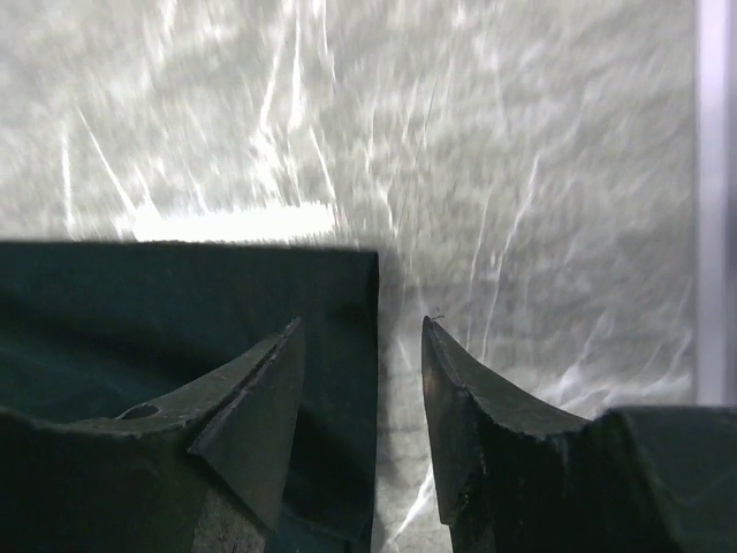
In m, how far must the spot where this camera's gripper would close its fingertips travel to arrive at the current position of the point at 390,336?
0.03

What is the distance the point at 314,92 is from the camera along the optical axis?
6.60 inches

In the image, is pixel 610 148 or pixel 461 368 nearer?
pixel 461 368

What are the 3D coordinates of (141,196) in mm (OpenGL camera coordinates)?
(-101, 33, -191)

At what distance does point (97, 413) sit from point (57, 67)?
0.500ft

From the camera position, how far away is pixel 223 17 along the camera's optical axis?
0.17 meters

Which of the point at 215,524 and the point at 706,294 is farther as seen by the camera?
the point at 706,294

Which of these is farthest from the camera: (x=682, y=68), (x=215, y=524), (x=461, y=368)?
(x=682, y=68)

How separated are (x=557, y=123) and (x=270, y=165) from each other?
106mm

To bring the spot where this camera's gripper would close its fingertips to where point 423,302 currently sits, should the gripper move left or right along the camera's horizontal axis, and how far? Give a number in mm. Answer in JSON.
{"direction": "right", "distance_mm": 22}

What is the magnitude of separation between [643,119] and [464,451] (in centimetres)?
12.8

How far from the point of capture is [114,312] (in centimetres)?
19.8

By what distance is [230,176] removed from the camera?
0.18 metres

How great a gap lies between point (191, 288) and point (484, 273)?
120mm

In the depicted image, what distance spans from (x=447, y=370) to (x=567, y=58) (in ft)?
0.37

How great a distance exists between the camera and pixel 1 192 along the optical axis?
0.681 ft

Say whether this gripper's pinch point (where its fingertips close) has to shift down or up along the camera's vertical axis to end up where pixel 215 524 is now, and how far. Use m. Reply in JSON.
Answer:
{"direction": "down", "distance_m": 0.022}

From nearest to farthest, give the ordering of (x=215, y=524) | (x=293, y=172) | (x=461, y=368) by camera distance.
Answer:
(x=215, y=524) → (x=461, y=368) → (x=293, y=172)

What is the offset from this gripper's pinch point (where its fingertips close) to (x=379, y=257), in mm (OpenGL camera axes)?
(6, 25, -23)

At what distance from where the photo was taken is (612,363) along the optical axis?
16.0cm

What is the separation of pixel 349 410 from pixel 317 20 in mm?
149

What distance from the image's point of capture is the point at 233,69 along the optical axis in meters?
0.17

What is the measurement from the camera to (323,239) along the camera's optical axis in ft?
0.58

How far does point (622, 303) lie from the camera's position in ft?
0.51

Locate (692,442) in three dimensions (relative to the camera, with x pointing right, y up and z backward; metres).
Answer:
(0.023, -0.012, -0.032)

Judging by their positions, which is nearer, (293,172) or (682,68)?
(682,68)

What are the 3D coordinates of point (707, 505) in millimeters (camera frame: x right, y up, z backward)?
(22, -15, -30)
